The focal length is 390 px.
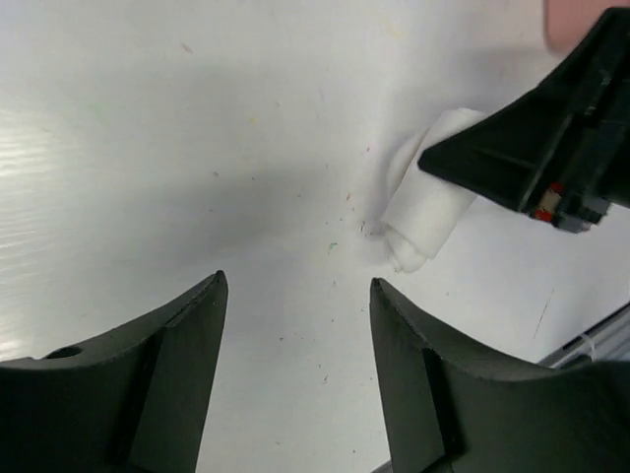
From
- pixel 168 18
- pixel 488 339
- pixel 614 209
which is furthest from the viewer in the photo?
pixel 614 209

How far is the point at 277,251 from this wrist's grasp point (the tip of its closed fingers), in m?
0.123

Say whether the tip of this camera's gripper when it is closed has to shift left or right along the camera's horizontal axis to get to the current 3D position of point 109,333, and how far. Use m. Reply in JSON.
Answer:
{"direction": "left", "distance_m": 0.042}

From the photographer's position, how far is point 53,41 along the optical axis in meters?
0.192

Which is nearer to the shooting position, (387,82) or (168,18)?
(168,18)

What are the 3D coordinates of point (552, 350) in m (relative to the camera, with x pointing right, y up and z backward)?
(0.306, -0.142, -0.488)

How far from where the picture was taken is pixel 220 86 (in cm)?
23.6

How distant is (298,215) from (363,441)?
21.2 centimetres

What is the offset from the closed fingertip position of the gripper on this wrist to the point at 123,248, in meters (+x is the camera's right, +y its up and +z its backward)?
(-0.103, 0.012, -0.071)

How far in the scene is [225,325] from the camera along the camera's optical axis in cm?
25.8

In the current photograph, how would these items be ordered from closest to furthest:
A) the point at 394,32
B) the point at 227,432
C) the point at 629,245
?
1. the point at 227,432
2. the point at 394,32
3. the point at 629,245

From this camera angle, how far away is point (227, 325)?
25.8cm

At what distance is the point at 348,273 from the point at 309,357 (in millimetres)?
71

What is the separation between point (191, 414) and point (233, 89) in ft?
0.642

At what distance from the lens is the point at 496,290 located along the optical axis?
409 millimetres

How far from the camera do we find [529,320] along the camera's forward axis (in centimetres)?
45.0

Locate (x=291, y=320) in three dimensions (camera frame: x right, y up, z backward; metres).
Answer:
(-0.016, -0.060, -0.284)

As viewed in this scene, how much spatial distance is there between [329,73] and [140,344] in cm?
24.3

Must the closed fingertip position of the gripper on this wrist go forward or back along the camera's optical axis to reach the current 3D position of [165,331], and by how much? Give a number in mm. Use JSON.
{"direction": "back", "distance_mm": 59}

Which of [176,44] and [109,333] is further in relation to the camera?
[176,44]

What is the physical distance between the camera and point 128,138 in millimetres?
214

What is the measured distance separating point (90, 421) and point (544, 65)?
1.614 feet

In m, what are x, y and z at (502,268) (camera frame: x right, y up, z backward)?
(0.202, -0.031, -0.410)

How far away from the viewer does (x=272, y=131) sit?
25.7 centimetres

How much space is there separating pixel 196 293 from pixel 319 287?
0.585ft

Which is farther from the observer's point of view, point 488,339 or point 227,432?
point 488,339

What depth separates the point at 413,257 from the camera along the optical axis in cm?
26.0
